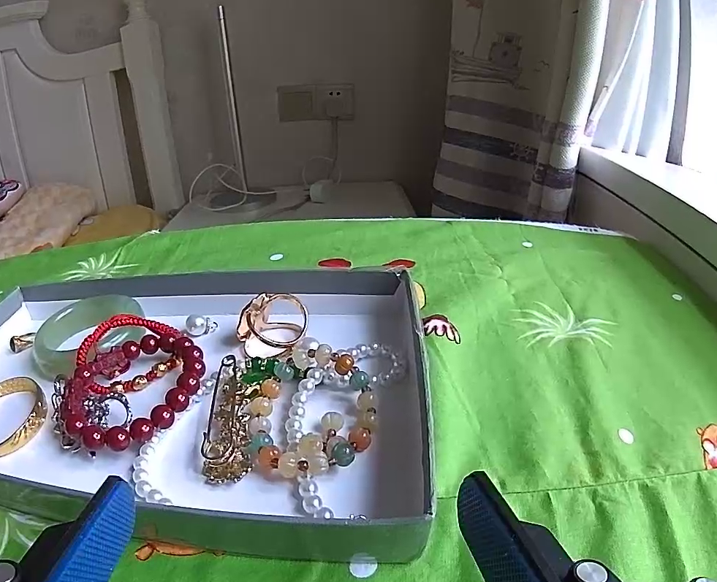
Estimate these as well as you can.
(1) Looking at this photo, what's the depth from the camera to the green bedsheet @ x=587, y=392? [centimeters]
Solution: 21.9 centimeters
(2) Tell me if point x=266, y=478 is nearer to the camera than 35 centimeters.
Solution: Yep
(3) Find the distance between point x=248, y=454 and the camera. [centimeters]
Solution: 17.5 centimeters
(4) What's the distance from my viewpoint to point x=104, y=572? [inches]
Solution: 2.8 inches
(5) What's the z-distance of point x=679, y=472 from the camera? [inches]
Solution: 6.5 inches
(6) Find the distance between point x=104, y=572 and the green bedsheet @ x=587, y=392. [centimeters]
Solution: 23.3 centimeters
